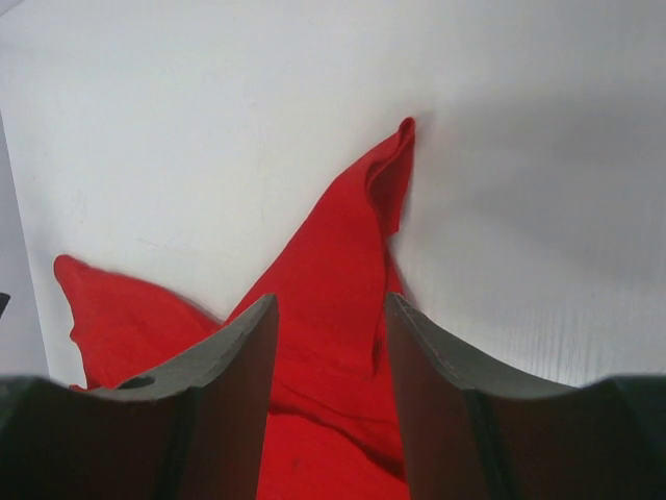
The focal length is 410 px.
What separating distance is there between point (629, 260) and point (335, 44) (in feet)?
0.561

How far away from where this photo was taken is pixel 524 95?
0.164 meters

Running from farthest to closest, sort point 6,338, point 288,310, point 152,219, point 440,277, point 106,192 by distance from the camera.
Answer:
point 6,338 > point 106,192 > point 152,219 > point 288,310 > point 440,277

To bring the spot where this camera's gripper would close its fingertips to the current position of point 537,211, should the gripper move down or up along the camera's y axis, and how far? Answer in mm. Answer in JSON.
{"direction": "up", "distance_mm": 36}

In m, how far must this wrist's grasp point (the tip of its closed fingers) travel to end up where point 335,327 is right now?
0.099

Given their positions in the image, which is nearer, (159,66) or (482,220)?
(482,220)

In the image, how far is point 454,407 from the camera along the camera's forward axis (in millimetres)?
67

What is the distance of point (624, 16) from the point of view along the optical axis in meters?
0.139

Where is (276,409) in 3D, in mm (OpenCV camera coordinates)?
(-43, 114, 300)

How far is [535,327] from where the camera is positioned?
177mm

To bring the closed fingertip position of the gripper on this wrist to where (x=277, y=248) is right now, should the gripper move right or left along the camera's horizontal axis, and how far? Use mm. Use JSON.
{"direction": "left", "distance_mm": 37}

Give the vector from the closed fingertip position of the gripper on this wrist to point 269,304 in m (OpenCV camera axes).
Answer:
(-0.020, -0.002, -0.018)

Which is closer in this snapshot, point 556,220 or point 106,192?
point 556,220

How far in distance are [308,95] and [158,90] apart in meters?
0.167

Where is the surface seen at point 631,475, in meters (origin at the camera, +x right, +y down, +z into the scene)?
(0.024, 0.018, 0.033)

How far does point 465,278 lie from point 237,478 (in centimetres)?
14.0

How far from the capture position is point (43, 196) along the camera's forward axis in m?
0.561

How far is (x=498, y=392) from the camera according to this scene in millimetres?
63

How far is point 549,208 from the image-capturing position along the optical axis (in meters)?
0.165

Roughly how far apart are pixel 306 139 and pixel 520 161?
12.2cm

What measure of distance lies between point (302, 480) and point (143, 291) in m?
0.242

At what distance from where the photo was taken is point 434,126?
19.0cm

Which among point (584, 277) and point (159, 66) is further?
point (159, 66)

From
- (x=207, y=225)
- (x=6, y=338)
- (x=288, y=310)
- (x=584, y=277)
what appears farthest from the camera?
(x=6, y=338)

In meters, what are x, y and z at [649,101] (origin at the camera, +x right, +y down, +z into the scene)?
(0.109, -0.053, 0.139)

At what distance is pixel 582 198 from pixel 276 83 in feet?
0.591

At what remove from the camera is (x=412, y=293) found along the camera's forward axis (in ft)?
0.705
